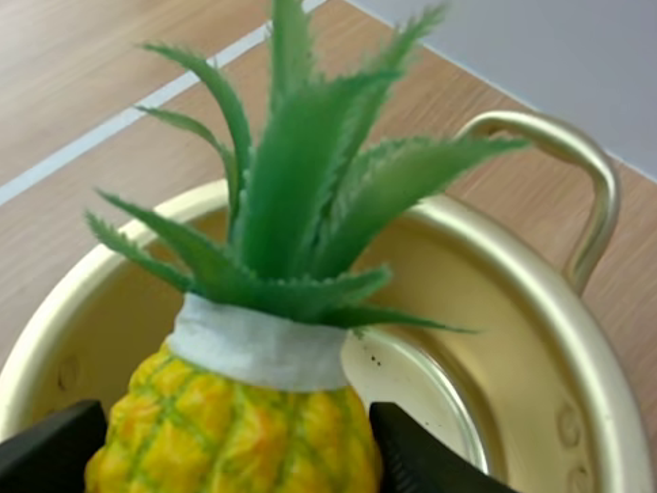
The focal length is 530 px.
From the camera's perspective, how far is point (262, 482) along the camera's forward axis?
3.10 inches

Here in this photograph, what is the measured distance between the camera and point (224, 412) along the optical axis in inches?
3.32

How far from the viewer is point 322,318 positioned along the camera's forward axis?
0.096 m

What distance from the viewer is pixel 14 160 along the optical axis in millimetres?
281

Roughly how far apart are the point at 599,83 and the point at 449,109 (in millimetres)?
70

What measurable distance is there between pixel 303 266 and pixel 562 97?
0.725 feet

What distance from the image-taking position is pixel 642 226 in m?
0.240

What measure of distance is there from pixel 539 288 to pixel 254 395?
0.085 metres

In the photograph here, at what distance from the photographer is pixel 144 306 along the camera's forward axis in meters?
0.173

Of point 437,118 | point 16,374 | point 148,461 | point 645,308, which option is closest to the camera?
point 148,461

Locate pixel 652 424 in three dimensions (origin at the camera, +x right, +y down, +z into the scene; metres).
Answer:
(0.117, 0.065, 0.192)

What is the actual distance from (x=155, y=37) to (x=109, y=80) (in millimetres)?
45

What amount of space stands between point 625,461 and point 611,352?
0.084 ft

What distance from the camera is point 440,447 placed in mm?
95

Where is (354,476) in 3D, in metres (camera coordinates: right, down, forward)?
(0.005, 0.040, 0.090)

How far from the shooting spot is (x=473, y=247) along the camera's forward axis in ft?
0.488

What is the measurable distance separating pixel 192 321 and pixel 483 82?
25.1 cm

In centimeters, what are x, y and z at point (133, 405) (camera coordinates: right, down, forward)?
(-3.5, 2.8, 9.0)

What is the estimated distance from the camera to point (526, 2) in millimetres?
249

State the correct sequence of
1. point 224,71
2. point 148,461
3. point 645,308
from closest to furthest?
point 148,461
point 645,308
point 224,71

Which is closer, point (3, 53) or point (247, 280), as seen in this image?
point (247, 280)

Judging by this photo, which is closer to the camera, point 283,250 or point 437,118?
point 283,250

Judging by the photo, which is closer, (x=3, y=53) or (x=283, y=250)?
(x=283, y=250)
